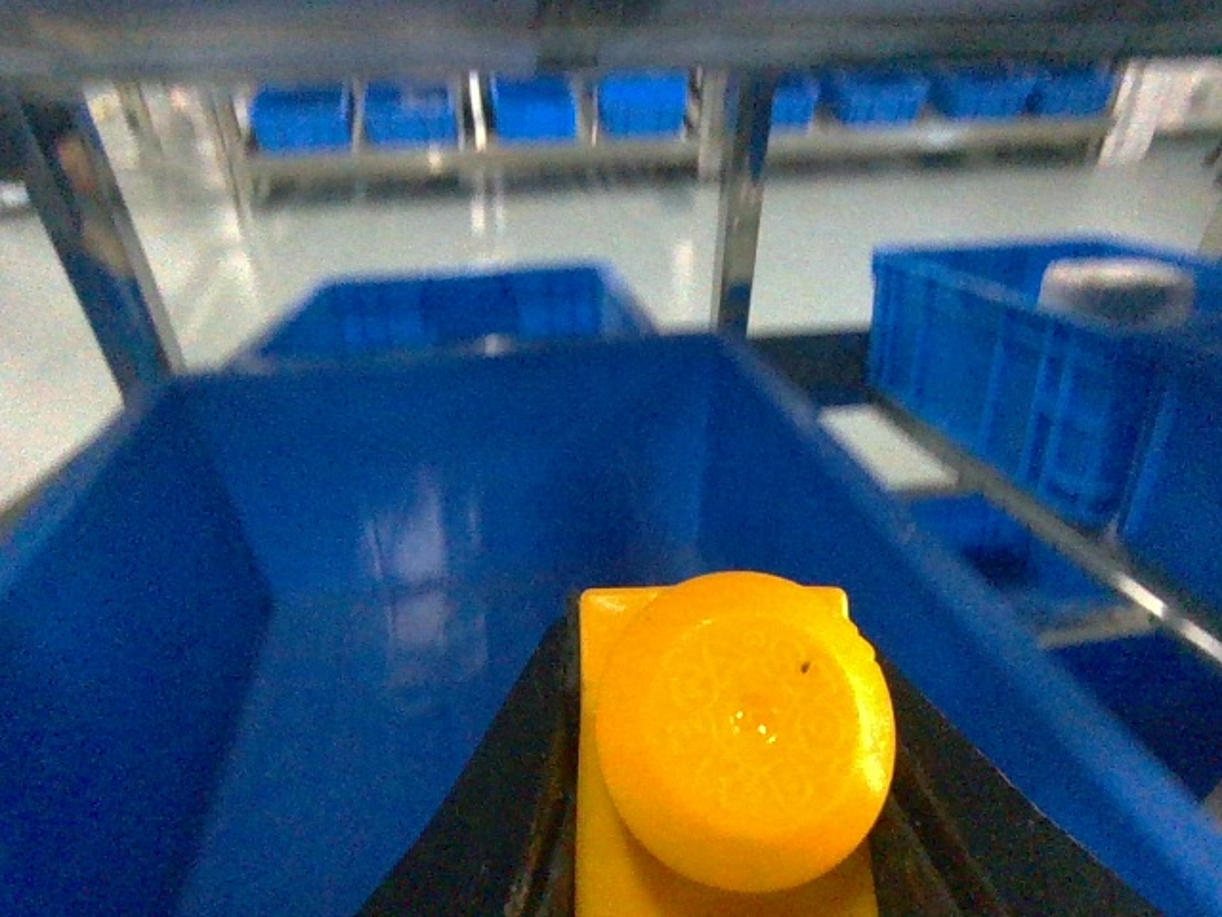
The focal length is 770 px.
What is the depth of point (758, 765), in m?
0.06
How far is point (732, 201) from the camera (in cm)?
84.1
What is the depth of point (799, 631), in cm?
6.9
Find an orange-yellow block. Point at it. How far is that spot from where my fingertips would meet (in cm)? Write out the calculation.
Where the fingertips would meet: pixel (696, 649), depth ≈ 10.0 cm
Orange-yellow block: pixel (739, 734), depth ≈ 6.5 cm
Forward = object depth - fingertip depth = 6.5 - 10.0 = -3.5 cm
Right of the fingertips ≈ 0.1 cm
Down from the fingertips ≈ -0.1 cm
Total distance = sqrt(forward^2 + right^2 + down^2) = sqrt((-3.5)^2 + 0.1^2 + (-0.1)^2) = 3.5 cm
